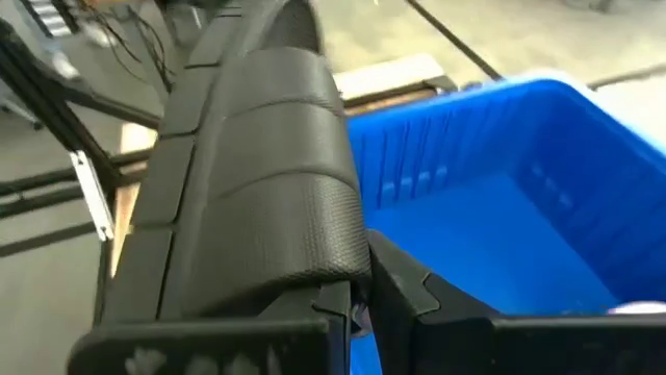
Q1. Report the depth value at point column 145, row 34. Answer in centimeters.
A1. About 140 cm.

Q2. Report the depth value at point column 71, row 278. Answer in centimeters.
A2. About 55 cm.

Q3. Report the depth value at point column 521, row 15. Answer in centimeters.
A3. About 269 cm.

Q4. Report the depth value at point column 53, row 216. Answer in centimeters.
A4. About 62 cm.

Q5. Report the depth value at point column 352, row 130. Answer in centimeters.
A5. About 43 cm.

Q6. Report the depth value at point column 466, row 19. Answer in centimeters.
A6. About 268 cm.

